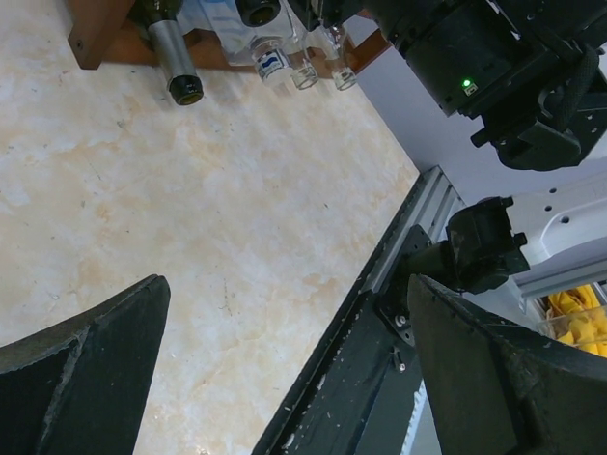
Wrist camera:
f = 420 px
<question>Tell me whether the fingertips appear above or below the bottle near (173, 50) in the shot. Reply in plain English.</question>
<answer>In the shot, the fingertips are below the bottle near (173, 50).</answer>
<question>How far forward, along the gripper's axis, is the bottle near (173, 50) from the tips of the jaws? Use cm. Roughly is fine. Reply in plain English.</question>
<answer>Ignoring sideways offset, the bottle near (173, 50) is ahead of the fingertips along the gripper's pointing direction by 27 cm.</answer>
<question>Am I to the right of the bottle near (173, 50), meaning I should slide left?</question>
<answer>Yes.</answer>
